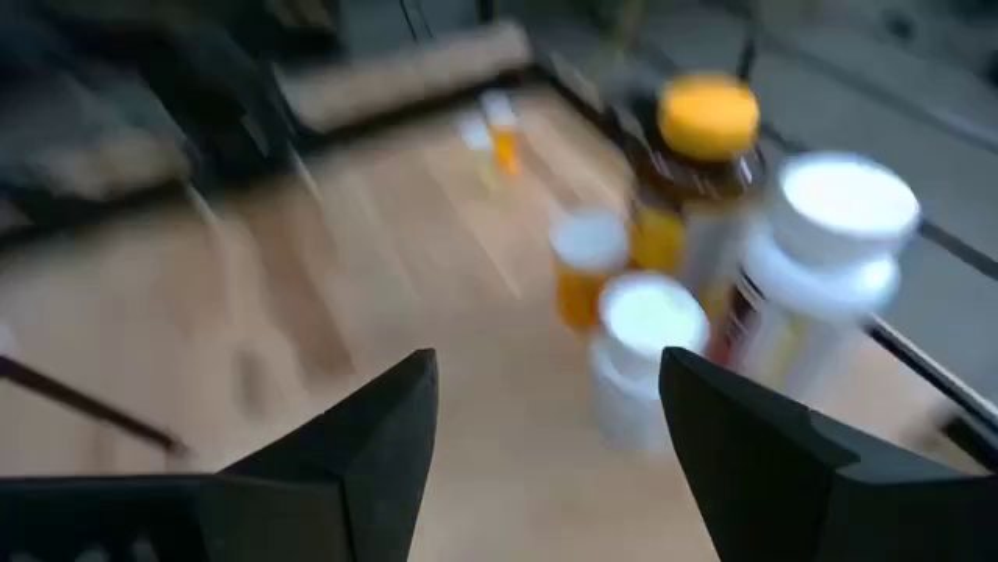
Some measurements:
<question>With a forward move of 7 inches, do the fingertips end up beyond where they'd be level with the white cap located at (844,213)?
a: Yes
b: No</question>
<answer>a: Yes</answer>
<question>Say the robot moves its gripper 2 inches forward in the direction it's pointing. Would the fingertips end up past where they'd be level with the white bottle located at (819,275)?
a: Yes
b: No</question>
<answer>b: No</answer>
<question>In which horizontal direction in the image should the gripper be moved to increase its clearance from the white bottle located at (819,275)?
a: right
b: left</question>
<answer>b: left</answer>
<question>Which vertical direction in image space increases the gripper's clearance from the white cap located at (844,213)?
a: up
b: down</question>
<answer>b: down</answer>
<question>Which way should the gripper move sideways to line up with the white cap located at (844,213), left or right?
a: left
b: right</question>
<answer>b: right</answer>
